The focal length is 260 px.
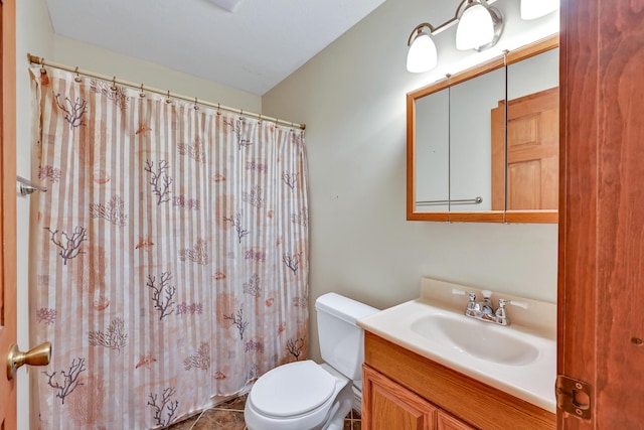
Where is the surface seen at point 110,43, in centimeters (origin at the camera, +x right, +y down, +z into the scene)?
(-144, -116, 180)

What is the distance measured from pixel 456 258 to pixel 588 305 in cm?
86

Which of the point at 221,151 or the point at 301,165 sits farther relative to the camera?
the point at 301,165

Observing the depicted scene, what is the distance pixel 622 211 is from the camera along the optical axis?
0.34 m

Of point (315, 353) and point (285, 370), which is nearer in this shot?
point (285, 370)

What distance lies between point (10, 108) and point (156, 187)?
969mm

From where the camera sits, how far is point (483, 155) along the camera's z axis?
1082 mm

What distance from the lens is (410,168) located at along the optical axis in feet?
4.28

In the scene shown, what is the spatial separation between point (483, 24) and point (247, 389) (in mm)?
2411

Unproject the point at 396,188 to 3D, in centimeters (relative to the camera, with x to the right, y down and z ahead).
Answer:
(41, -14, 143)

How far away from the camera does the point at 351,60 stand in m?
1.67

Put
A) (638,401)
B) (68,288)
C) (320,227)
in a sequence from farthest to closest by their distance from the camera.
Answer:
(320,227)
(68,288)
(638,401)

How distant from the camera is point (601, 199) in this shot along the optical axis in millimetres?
356

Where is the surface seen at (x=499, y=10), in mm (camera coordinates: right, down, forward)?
(703, -808, 1046)

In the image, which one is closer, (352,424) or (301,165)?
(352,424)

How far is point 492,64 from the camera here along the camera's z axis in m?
1.03

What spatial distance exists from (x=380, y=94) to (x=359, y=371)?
4.94 feet

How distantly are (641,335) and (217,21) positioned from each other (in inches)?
82.3

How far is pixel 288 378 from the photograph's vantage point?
4.60ft

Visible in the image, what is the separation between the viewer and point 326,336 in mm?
1535

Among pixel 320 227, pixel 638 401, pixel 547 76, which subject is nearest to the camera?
pixel 638 401

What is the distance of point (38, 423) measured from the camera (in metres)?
1.23

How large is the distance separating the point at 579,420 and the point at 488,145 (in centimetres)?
94
